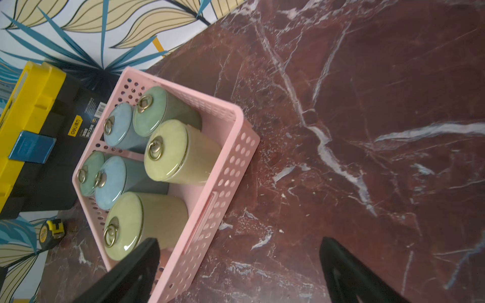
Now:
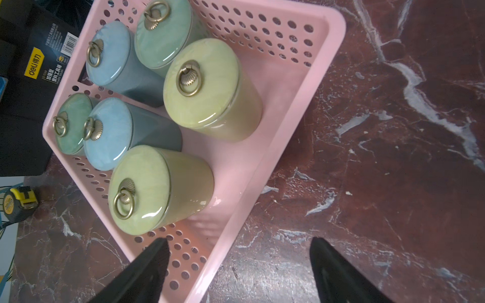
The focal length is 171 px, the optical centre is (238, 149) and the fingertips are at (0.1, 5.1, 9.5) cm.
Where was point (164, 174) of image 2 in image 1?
[139, 214]
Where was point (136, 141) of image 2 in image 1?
[128, 187]
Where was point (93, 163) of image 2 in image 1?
[98, 204]
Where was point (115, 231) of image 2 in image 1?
[106, 257]
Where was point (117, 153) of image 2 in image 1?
[114, 196]
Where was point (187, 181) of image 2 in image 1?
[158, 219]
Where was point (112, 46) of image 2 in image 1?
[119, 121]
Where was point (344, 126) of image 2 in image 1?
[278, 174]
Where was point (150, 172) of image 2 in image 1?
[129, 212]
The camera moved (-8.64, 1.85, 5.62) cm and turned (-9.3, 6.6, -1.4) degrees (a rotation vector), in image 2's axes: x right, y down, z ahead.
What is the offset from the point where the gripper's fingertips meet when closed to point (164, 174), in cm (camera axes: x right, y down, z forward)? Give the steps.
In image 1: (139, 214)
Lens distortion: small
Without the rotation = (139, 214) rotated by (9.3, -6.6, 1.4) degrees = (115, 185)
Shift in x = 115 - 164 = -49 px
Pixels from centre = 115 - 238 = -123 px
Depth = (focal length · move right - pixels from centre · move ahead) / shift = (171 · (-8.64) - (-123) · 5.62) / (-49) = (-1477.44 - (-691.26)) / (-49) = -786.18 / (-49) = 16.0 cm
Right of the camera ≈ -7.0 cm
Down from the camera ≈ 2.2 cm
From the fingertips = (right, down, depth) - fingertips = (-7.0, 2.2, 16.0) - (0.1, 5.1, 9.5) = (-7.1, -2.9, 6.5) cm
Would the fingertips close on that exact spot? no
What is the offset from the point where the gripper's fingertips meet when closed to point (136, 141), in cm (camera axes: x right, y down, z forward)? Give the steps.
In image 1: (128, 187)
Lens distortion: small
Without the rotation = (128, 187) rotated by (9.3, -6.6, 1.4) degrees = (100, 158)
Shift in x = 100 - 136 = -36 px
Pixels from centre = 100 - 238 = -138 px
Depth = (focal length · move right - pixels from centre · move ahead) / shift = (171 · (-8.64) - (-138) · 5.62) / (-36) = (-1477.44 - (-775.56)) / (-36) = -701.88 / (-36) = 19.5 cm
Right of the camera = (x - centre x) · depth / focal length = (136 - 238) · 19.5 / 171 = -11.6 cm
Down from the camera = (y - centre y) · depth / focal length = (141 - 149) · 19.5 / 171 = -0.9 cm
From the fingertips = (right, down, depth) - fingertips = (-11.6, -0.9, 19.5) - (0.1, 5.1, 9.5) = (-11.7, -6.0, 10.0) cm
Would the fingertips close on that exact spot? no
